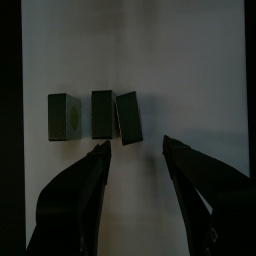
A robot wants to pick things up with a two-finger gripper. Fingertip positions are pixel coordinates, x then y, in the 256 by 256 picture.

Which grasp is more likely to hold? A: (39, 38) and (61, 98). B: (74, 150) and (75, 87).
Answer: B

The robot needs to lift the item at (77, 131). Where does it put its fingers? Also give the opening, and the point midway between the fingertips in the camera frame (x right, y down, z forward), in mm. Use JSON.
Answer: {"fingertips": [[56, 91], [84, 148]], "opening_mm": 61, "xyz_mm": [-68, -8, 180]}

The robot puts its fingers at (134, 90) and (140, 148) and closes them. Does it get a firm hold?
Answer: Yes

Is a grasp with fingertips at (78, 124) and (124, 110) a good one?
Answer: No

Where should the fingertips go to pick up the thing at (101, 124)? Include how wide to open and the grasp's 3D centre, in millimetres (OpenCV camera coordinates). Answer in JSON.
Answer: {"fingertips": [[90, 120], [153, 118]], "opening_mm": 70, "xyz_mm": [-9, -8, 173]}

